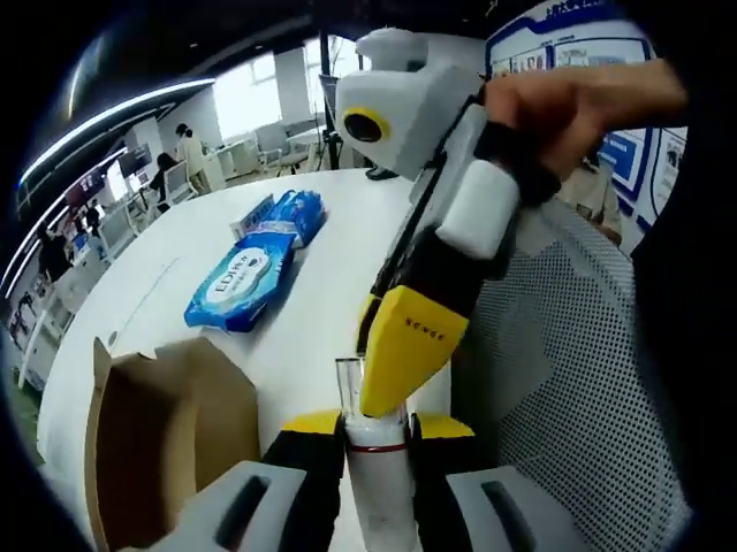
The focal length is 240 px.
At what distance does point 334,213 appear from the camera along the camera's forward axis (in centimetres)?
45.3

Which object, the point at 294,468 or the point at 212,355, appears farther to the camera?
the point at 212,355

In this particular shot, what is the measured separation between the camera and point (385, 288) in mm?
125

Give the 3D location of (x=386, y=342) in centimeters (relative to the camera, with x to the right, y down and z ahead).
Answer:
(0.2, 1.3, 7.3)

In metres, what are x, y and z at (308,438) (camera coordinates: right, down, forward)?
(-0.026, 0.050, 0.075)

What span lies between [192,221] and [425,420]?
810 mm

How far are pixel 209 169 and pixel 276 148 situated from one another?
4.316 ft

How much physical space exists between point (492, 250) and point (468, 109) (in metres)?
0.063

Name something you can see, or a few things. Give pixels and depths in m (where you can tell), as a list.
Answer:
- white bottle (380, 466): 0.086 m
- mesh chair (553, 403)
- white table (335, 253): 0.355 m
- brown cardboard box (149, 436)

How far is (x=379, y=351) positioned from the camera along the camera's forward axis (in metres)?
0.074

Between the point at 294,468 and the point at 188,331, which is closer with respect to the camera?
the point at 294,468

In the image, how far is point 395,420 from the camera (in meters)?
0.096

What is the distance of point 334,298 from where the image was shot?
0.291 meters

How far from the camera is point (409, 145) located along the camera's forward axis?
0.107 m

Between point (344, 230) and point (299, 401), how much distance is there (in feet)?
0.953

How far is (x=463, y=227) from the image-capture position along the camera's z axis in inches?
2.61

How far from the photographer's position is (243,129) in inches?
120.94

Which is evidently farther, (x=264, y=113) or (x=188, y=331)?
(x=264, y=113)
